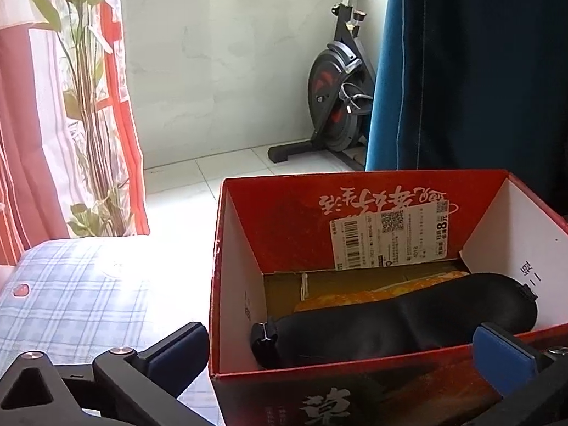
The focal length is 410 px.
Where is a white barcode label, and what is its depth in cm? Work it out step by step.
Position in the image: (391, 237)
Endpoints: (333, 246), (448, 228)
Apparent size = √((448 − 333)² + (246 − 228)²) = 116 px
Real size ≈ 13.0 cm
Depth = focal length × real size ÷ apparent size = 410 × 13.0 ÷ 116 = 45.9 cm
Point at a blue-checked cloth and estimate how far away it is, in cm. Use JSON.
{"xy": [71, 292], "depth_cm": 41.0}
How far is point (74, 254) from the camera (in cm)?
47.5
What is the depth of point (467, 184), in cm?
42.9
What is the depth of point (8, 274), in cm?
42.2
